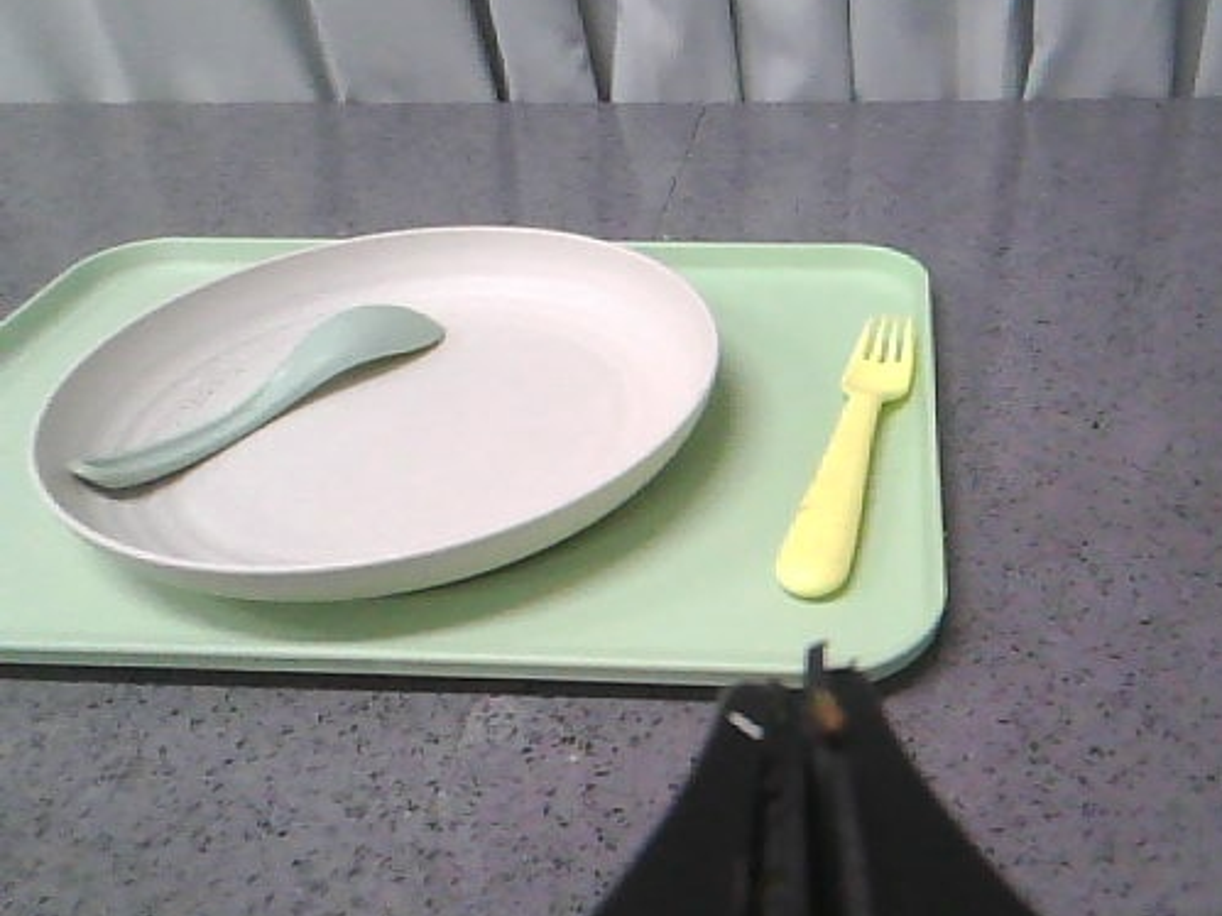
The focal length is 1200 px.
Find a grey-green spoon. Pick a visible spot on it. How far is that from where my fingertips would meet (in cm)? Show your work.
Where the fingertips would meet: pixel (806, 772), depth: about 11.7 cm
Grey-green spoon: pixel (265, 397), depth: about 43.6 cm
Ahead = object depth - fingertip depth = 43.6 - 11.7 = 31.9 cm
Right of the fingertips: about -18.6 cm
Down from the fingertips: about -4.8 cm
Straight-line distance = sqrt(ahead^2 + right^2 + down^2) = sqrt(31.9^2 + (-18.6)^2 + (-4.8)^2) = 37.2 cm
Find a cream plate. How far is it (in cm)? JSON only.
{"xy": [380, 405], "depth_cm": 44.3}
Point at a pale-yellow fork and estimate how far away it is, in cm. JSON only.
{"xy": [846, 459], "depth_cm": 39.4}
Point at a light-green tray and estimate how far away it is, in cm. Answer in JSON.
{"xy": [711, 569], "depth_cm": 36.4}
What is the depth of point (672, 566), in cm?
36.5
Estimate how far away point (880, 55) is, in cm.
71.7
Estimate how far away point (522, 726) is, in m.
0.316
